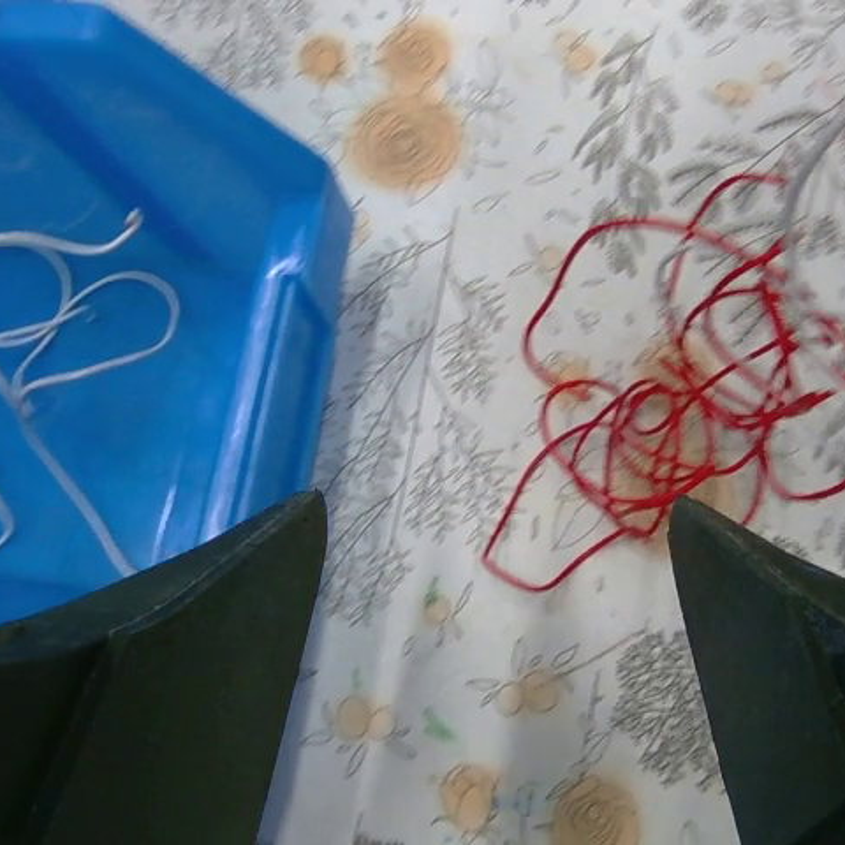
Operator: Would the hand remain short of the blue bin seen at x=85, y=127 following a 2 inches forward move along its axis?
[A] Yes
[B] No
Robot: A
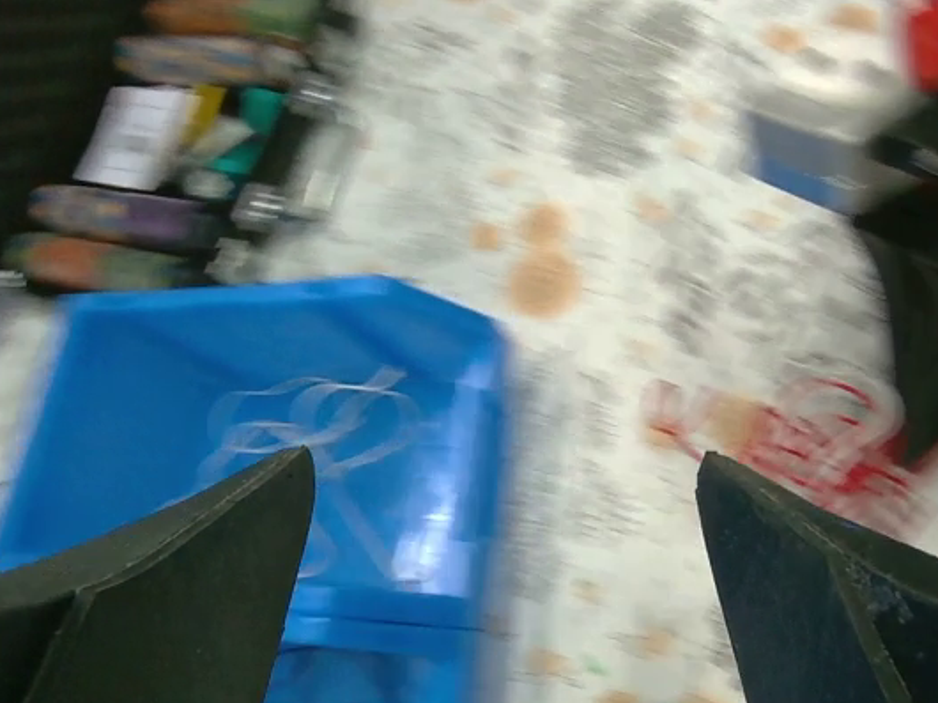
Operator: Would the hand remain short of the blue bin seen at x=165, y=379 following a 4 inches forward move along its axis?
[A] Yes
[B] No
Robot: A
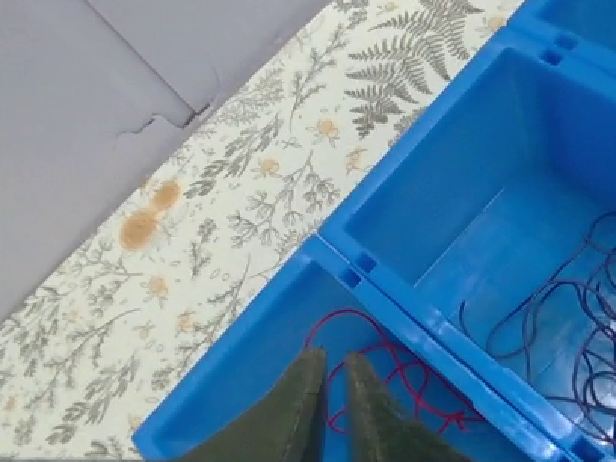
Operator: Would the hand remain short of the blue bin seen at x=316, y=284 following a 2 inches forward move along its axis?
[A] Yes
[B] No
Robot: A
